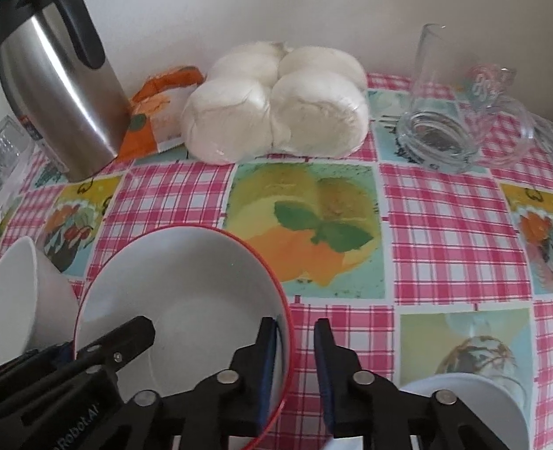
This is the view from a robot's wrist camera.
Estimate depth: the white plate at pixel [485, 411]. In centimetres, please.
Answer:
approximately 7.4 cm
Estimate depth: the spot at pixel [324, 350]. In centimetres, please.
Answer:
approximately 9.0 cm
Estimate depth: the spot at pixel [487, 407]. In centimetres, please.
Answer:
approximately 7.4 cm
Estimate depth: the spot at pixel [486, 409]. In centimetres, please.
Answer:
approximately 7.4 cm
